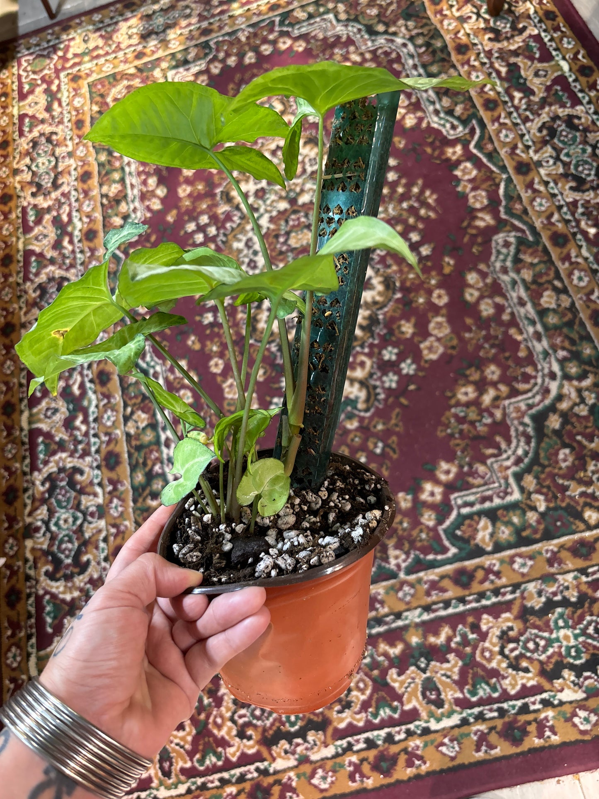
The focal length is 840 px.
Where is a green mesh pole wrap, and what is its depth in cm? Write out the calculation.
Location: (340, 306)
Endpoints: (308, 485), (366, 98)
Apparent span = √((366 − 308)² + (485 − 98)²) = 391 px
True span ≈ 24.5 cm
Distance from the camera = focal length × true span / apparent span = 840 × 24.5 / 391 = 52.6 cm
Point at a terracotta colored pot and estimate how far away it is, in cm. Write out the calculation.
Location: (304, 625)
Endpoints: (259, 705), (383, 482)
Apparent span = √((383 − 259)² + (705 − 482)²) = 255 px
True span ≈ 17.6 cm
Distance from the camera = focal length × true span / apparent span = 840 × 17.6 / 255 = 58.0 cm
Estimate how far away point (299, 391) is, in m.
0.536
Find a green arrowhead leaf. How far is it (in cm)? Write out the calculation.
Location: (336, 85)
Endpoints: (238, 94), (487, 80)
Apparent span = √((487 − 238)² + (94 − 80)²) = 249 px
True span ≈ 12.8 cm
Distance from the camera = focal length × true span / apparent span = 840 × 12.8 / 249 = 43.2 cm
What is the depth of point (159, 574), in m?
0.534
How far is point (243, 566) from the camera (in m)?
0.542
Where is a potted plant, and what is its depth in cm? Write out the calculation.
Location: (223, 459)
Endpoints: (199, 86), (290, 709)
Apparent span = √((290 − 199)² + (709 − 86)²) = 630 px
True span ≈ 39.2 cm
Distance from the camera = focal length × true span / apparent span = 840 × 39.2 / 630 = 52.3 cm
